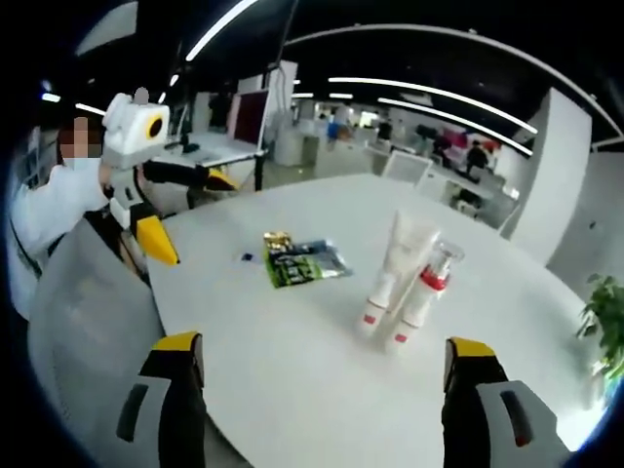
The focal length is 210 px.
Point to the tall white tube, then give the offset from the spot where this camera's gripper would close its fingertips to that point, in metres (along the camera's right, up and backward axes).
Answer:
[408, 252], offset (0.091, 0.045, -0.114)

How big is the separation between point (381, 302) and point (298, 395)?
15.5 cm

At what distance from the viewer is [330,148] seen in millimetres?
2648

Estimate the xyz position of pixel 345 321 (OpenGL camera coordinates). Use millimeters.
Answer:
(32, -122, -309)

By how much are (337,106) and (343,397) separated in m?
4.837

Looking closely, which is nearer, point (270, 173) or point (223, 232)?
point (223, 232)

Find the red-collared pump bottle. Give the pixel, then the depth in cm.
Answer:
(421,292), 23.2 cm

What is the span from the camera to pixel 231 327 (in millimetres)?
264

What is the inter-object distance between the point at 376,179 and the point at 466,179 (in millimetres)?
2293

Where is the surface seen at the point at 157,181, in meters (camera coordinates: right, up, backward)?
(-0.203, 0.075, -0.180)

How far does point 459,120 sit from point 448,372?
179.94 inches

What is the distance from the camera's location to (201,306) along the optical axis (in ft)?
0.917

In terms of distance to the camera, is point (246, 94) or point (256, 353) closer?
point (256, 353)

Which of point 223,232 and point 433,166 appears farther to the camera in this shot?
point 433,166

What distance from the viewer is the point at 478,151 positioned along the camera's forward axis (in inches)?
118.17

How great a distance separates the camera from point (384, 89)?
3.271 metres

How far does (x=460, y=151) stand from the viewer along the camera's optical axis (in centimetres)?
315.5

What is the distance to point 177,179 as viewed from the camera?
20.2 cm

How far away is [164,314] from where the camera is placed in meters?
0.245
